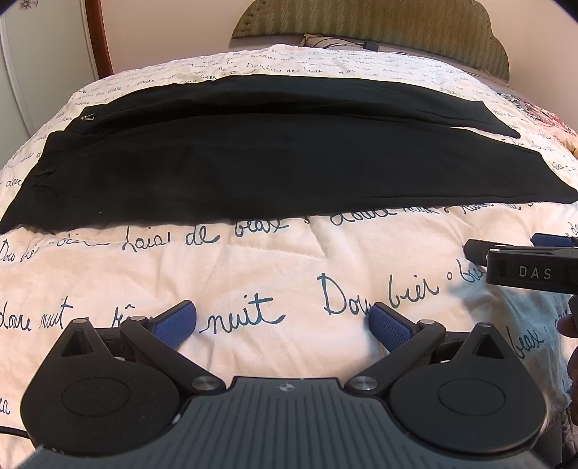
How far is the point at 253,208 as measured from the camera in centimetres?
18.8

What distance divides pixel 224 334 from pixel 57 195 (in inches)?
9.38

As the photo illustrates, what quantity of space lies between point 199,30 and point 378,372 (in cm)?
164.8

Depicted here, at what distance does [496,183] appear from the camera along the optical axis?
22.3 cm

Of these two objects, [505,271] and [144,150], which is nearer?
[505,271]

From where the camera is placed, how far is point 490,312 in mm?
136

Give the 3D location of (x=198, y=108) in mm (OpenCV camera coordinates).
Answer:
(-112, -174, 304)

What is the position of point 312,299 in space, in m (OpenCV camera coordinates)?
(0.016, 0.032, 0.148)

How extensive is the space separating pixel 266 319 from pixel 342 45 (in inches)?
49.71

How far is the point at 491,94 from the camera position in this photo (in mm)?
548

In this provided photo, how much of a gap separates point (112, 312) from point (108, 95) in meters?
0.545

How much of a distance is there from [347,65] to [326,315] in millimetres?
589

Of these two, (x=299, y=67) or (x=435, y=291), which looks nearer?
(x=435, y=291)

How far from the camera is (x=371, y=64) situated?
534mm

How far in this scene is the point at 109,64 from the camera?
1.062m

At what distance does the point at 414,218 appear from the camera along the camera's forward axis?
0.642 feet

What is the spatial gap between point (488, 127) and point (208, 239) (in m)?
0.485

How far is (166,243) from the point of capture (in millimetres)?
186

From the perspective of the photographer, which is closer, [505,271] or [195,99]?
[505,271]

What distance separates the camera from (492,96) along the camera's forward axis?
53.7cm

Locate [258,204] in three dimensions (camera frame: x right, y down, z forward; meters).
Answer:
(-0.018, -0.027, 0.188)

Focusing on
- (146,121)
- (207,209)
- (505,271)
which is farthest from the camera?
(146,121)

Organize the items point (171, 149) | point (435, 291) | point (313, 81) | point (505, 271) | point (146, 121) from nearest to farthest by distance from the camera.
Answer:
point (505, 271)
point (435, 291)
point (171, 149)
point (146, 121)
point (313, 81)
